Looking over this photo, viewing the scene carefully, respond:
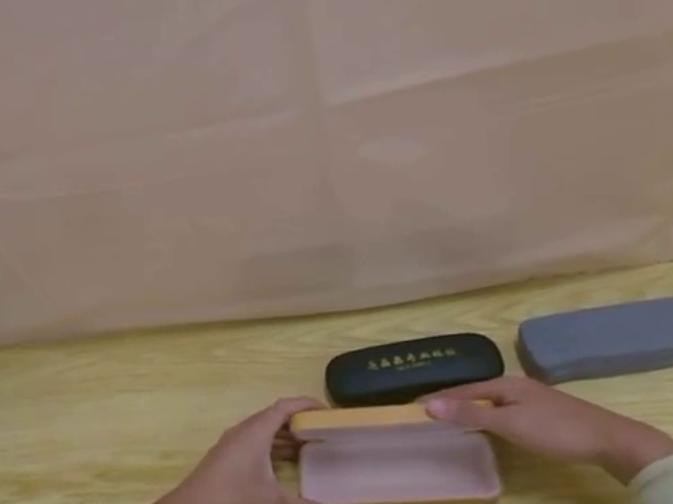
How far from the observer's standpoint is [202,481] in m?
0.458

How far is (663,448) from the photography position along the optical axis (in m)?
0.441

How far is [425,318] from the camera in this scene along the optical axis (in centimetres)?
67.6

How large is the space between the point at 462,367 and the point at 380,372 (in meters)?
0.072

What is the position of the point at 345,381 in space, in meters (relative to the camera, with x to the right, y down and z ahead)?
(0.008, 0.133, 0.589)

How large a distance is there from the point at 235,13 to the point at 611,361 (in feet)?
1.419

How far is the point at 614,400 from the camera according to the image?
0.579 meters

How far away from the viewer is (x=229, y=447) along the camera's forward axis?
478 mm

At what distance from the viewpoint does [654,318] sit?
1.971ft

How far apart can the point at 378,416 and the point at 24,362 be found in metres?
0.441

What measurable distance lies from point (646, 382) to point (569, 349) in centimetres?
7.7

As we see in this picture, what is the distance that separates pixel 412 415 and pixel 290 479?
0.133m

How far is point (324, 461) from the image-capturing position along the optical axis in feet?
1.789

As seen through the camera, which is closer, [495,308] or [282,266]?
[282,266]

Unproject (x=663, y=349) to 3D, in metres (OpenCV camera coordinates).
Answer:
(0.271, 0.094, 0.580)

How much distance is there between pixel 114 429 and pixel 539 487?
1.271ft

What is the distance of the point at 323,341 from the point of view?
66.9cm

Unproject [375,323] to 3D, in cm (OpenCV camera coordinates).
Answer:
(4.0, 8.4, 68.3)

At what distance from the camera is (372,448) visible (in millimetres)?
548
